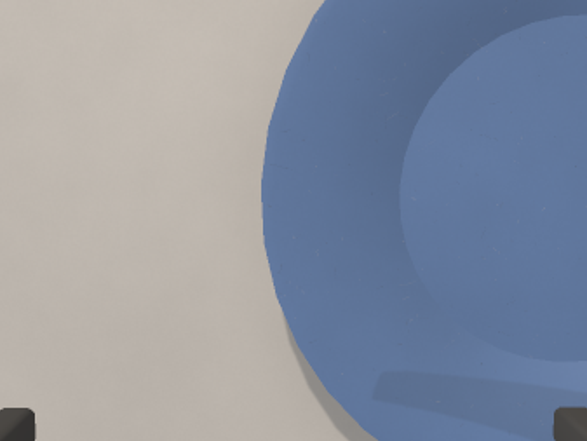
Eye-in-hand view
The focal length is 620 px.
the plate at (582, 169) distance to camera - 16.6 cm
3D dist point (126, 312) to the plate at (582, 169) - 13.4 cm
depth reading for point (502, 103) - 16.3 cm
